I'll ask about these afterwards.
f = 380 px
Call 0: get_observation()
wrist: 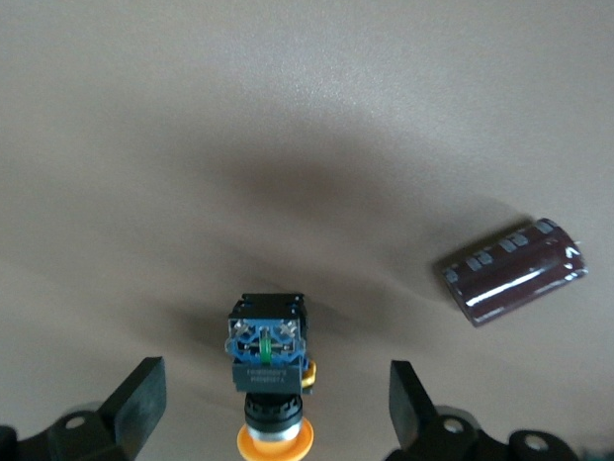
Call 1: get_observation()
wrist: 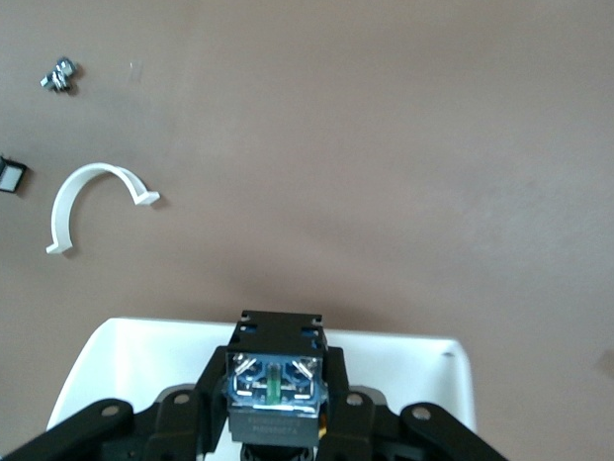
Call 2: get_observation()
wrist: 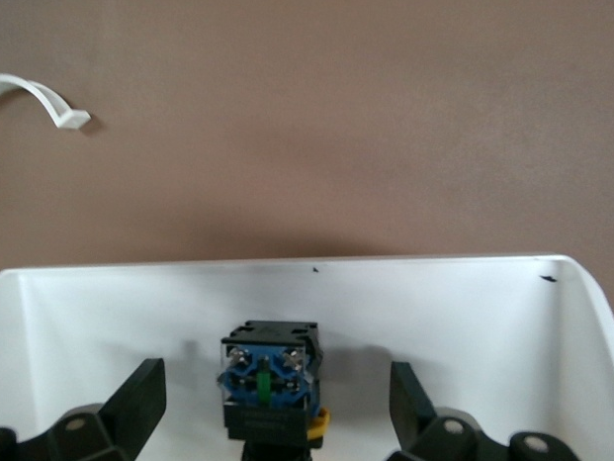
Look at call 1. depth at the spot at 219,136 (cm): 51.0
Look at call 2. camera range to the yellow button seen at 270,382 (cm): 14.6
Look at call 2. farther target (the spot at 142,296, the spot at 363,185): spot at 363,185
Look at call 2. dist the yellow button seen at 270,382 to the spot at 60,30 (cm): 44.9
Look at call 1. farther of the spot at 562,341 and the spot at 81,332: spot at 81,332
